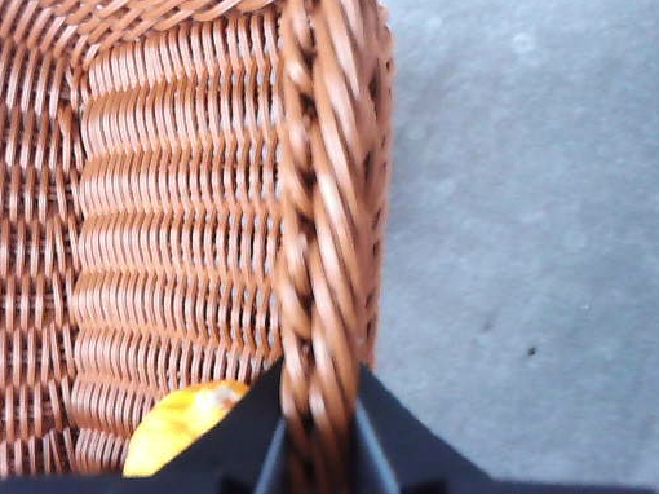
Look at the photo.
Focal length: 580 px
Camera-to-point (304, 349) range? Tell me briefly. 10.2cm from the camera.
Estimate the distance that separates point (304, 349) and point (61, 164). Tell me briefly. Best guess: 19.0cm.
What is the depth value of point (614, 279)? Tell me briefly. About 28.2cm.
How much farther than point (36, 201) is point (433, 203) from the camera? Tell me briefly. 8.9cm.
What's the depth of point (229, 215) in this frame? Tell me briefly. Approximately 19.7cm.
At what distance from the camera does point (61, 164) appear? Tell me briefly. About 24.8cm from the camera.
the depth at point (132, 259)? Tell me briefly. 22.4cm from the camera.
